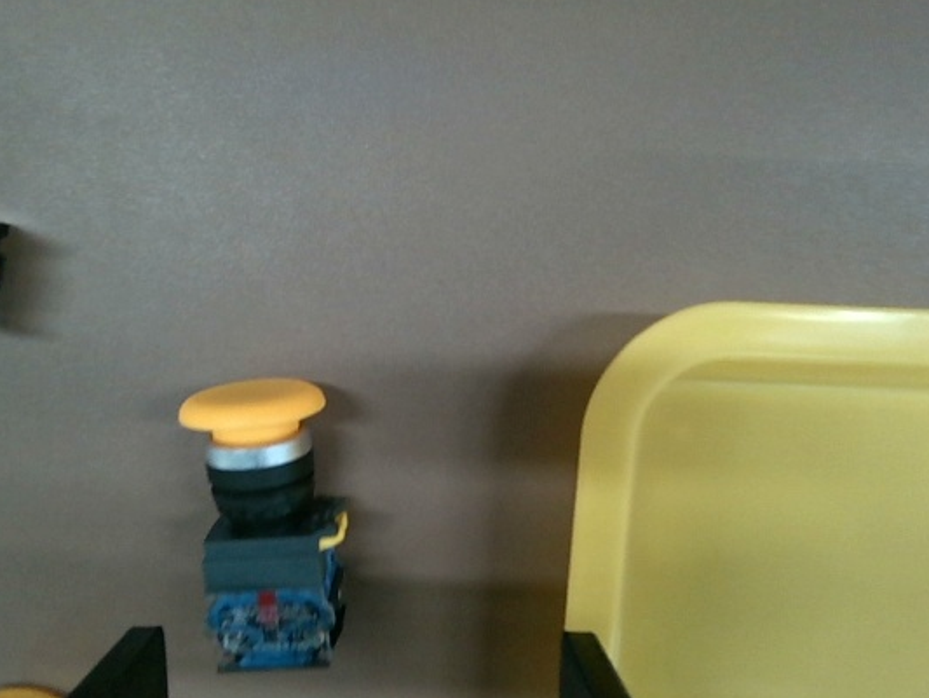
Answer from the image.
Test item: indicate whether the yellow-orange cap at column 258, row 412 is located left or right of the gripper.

left

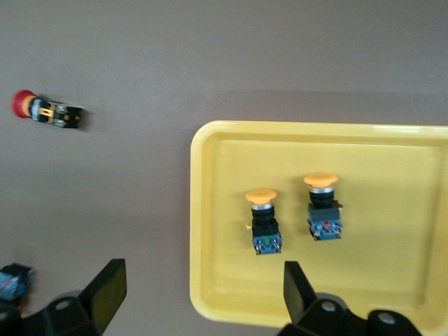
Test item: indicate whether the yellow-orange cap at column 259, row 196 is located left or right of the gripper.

right

